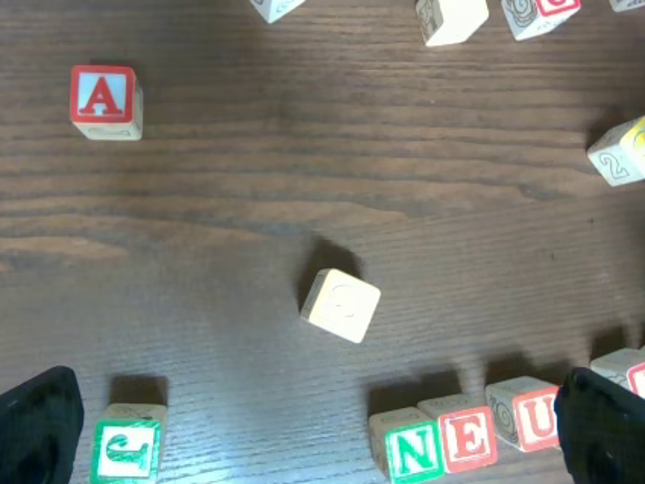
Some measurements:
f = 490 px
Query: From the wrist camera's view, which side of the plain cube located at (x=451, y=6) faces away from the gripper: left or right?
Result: right
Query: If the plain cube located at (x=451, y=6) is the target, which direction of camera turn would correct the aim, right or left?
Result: right
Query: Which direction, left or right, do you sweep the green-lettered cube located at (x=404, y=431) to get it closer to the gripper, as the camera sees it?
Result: left
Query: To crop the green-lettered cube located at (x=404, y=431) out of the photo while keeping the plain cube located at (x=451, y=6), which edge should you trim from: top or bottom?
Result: bottom
